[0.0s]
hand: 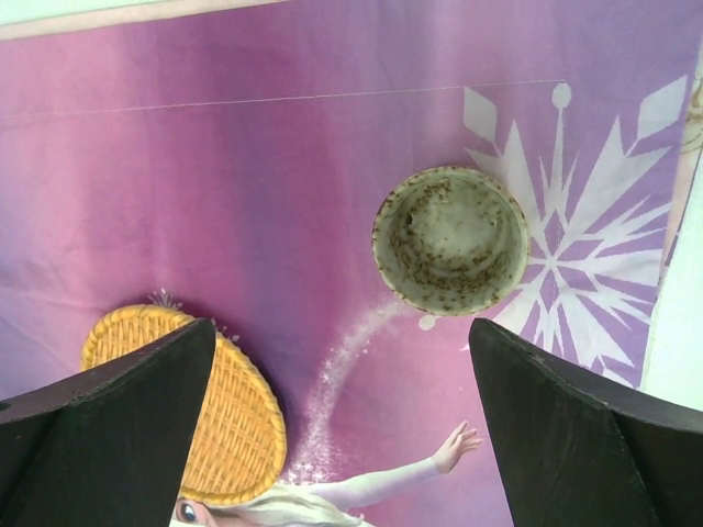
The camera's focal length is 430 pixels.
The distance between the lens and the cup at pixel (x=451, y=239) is 230mm.
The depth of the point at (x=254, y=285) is 281mm.
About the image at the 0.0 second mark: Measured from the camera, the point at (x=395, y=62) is 211mm away.
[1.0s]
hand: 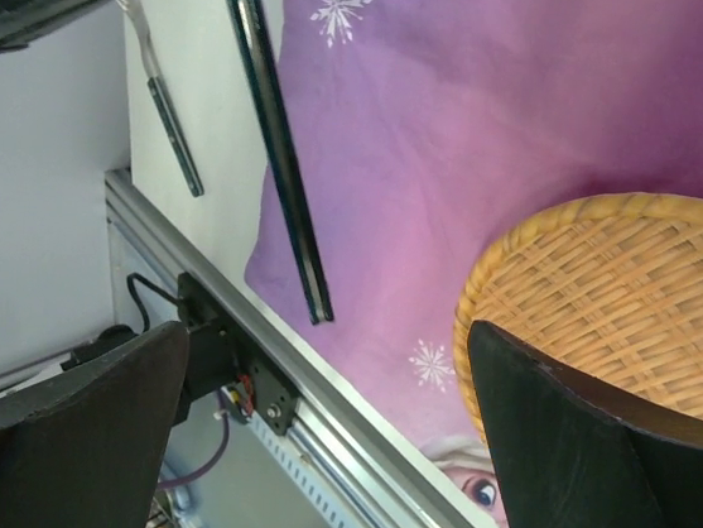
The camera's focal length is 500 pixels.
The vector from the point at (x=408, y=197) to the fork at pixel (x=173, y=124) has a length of 275mm.
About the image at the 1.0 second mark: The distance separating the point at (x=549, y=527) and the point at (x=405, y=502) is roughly 313mm.
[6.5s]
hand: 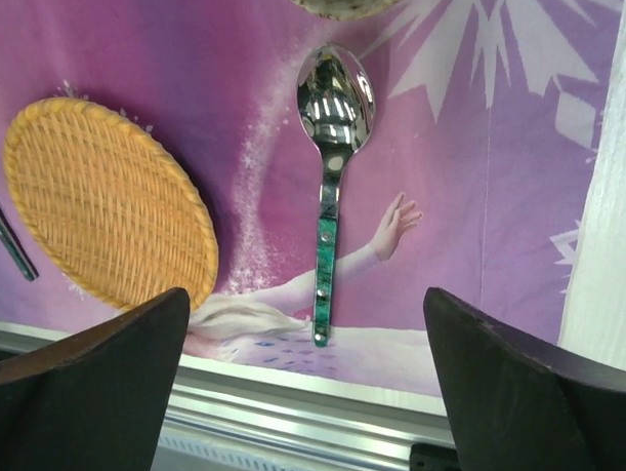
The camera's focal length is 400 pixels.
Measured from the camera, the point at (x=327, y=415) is 363mm away.
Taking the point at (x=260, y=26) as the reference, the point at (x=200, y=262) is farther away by 84mm.
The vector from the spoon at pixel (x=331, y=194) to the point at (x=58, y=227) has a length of 234mm.
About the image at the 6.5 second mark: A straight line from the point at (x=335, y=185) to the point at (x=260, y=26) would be 92mm long.
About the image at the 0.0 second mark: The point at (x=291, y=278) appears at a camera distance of 271mm.
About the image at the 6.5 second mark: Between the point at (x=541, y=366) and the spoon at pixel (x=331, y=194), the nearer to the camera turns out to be the point at (x=541, y=366).
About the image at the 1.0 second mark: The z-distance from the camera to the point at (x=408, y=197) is 279mm.
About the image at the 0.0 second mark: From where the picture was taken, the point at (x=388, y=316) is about 260mm away.
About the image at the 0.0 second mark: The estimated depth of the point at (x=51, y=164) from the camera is 299mm.
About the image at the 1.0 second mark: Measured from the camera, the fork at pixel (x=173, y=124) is 449mm away.
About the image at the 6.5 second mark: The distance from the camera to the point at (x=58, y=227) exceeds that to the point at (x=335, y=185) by 90mm.
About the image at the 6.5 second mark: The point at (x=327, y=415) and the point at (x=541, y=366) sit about 319mm from each other.
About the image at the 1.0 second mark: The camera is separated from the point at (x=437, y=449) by 322mm.
